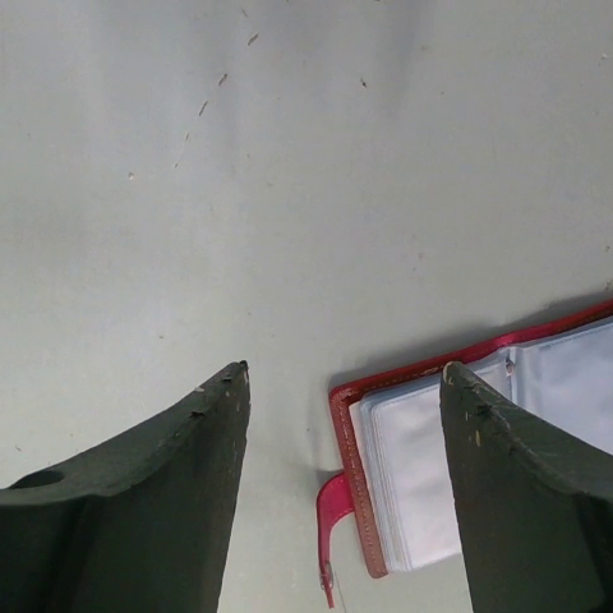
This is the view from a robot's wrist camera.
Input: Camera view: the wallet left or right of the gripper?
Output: right
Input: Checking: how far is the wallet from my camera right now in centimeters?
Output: 24.4 centimeters
